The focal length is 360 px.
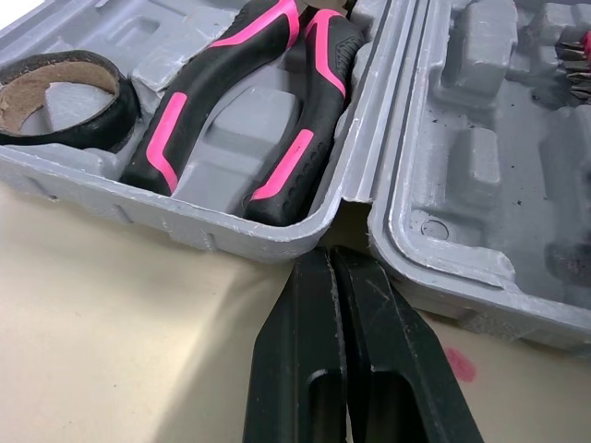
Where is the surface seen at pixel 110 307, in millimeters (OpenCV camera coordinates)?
(-48, 22, 94)

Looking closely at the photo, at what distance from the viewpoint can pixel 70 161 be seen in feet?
0.303

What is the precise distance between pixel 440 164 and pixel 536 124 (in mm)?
43

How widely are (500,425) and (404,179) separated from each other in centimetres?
5.9

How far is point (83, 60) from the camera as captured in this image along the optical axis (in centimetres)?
11.6

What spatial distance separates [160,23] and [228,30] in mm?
45

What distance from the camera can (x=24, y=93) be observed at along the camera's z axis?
0.113m

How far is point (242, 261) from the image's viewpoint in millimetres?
101

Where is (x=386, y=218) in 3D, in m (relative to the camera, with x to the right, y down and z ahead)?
(0.020, -0.001, 0.082)

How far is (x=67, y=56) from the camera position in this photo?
0.116 m

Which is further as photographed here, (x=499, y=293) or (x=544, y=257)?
(x=544, y=257)

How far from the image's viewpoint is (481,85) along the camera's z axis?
0.129m

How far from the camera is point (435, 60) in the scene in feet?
0.404

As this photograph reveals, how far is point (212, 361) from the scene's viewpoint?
0.285 ft

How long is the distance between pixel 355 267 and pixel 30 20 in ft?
0.433

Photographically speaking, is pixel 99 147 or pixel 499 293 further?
pixel 99 147

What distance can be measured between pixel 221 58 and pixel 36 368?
0.100 metres

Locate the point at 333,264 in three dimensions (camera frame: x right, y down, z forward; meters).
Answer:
(0.009, 0.010, 0.089)

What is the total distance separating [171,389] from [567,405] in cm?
9.0

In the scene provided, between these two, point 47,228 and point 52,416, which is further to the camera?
point 47,228

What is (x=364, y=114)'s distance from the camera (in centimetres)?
10.3
